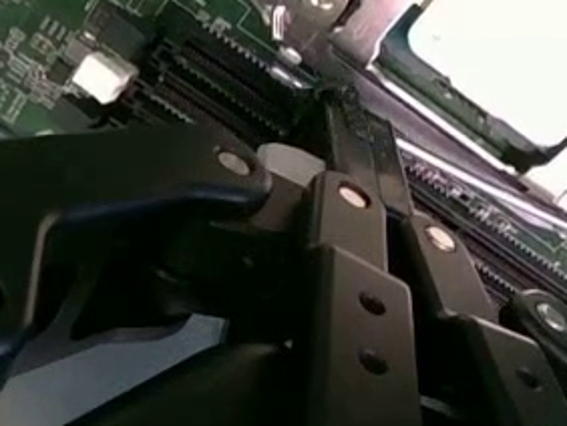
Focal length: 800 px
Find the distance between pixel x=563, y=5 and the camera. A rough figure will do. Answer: 140 mm.
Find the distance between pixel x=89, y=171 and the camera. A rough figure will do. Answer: 98 mm.
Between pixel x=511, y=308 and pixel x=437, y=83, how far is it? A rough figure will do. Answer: 53 mm.
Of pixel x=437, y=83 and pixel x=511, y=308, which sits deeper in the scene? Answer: Pixel x=437, y=83.
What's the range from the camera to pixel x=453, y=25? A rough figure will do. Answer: 144 mm.
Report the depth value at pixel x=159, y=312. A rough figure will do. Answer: 113 mm.
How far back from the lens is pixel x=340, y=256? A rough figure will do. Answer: 101 mm.
